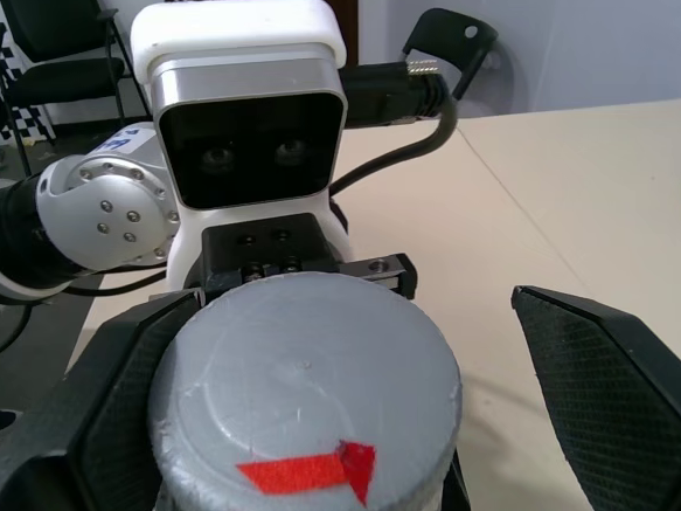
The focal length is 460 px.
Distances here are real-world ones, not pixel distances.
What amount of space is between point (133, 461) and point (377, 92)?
0.355ft

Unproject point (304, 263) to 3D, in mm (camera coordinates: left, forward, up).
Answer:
(10, 122, -2)

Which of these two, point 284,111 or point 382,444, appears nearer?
point 382,444

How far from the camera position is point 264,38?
10.0 centimetres

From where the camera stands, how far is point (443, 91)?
0.134m

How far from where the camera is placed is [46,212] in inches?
7.83

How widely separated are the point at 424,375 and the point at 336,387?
0.014 metres

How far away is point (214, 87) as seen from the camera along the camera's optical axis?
0.097 meters

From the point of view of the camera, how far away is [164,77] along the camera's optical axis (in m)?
0.097

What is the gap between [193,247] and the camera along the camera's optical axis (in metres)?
0.138

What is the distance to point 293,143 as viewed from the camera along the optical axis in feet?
0.386

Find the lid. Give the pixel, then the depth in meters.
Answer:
(305, 388), 0.066 meters

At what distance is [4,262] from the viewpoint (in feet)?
0.693

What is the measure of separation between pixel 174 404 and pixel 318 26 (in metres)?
0.084

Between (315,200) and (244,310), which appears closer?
(244,310)

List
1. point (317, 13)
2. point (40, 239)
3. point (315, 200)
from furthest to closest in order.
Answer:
point (40, 239)
point (315, 200)
point (317, 13)

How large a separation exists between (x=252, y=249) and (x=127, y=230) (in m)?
0.108

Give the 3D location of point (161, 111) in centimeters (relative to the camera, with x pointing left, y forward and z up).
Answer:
(3.8, 9.6, 3.0)
